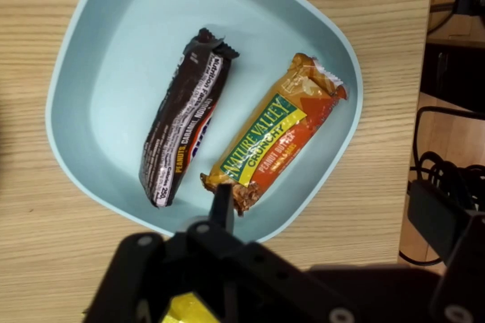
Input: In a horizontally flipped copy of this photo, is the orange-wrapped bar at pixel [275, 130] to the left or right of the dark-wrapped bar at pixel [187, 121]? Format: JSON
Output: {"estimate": "left"}
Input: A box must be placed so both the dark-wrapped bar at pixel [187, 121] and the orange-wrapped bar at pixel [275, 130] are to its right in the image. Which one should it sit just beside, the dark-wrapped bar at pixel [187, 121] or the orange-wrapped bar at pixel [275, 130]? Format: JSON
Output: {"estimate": "the dark-wrapped bar"}
